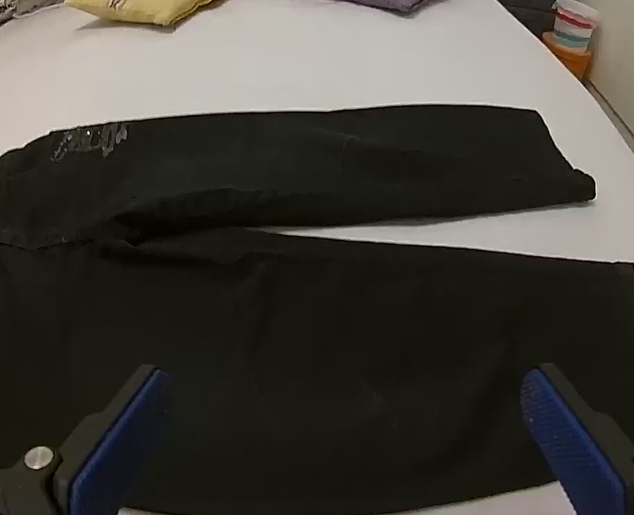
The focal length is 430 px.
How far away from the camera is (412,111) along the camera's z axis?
0.483 metres

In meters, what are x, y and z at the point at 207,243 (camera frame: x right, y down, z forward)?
(-0.095, -0.011, 0.363)

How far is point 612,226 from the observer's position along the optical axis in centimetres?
36.2

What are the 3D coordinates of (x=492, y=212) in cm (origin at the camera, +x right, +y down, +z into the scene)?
(16.6, -4.2, 37.9)

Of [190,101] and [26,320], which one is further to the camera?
[190,101]

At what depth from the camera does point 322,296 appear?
0.322m

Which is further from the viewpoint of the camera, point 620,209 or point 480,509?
point 620,209

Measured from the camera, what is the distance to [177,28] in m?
0.817

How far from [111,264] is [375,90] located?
0.414 meters

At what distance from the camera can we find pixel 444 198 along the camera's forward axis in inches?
14.96

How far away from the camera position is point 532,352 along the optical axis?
0.274 metres

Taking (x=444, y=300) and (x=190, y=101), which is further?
(x=190, y=101)

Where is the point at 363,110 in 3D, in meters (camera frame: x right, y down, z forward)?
(0.055, -0.178, 0.494)

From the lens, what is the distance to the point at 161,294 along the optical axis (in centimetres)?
33.3

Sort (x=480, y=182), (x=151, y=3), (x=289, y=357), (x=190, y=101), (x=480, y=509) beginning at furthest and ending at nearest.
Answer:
(x=151, y=3) → (x=190, y=101) → (x=480, y=182) → (x=289, y=357) → (x=480, y=509)

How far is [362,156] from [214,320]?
0.222 meters

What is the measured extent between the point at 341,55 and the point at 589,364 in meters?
0.593

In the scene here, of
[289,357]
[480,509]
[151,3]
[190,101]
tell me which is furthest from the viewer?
[151,3]

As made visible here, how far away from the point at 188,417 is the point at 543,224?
0.350 m

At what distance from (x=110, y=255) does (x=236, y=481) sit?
237mm

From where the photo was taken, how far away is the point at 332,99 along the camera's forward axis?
1.801 ft

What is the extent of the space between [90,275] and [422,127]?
380 millimetres

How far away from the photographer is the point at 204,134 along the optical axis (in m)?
0.486
